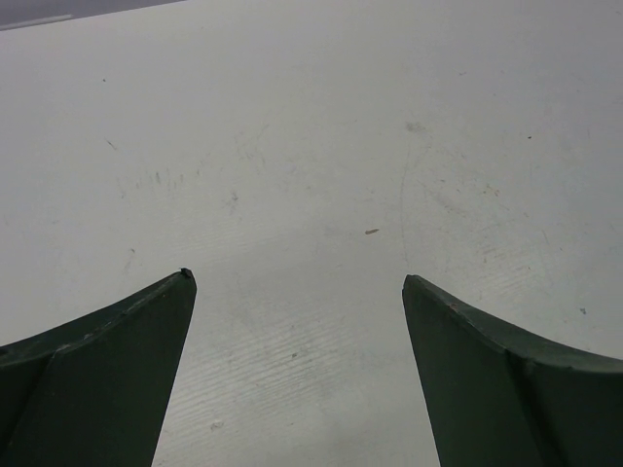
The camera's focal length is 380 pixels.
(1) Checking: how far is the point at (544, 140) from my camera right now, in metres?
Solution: 0.387 m.
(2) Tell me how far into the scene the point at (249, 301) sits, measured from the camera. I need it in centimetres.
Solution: 30.0 cm.
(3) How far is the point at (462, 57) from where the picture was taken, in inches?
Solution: 17.1 in.
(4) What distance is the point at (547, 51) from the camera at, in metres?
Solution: 0.447 m.
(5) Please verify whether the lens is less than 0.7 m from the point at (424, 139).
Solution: Yes.
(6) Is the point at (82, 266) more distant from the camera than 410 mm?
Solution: No.
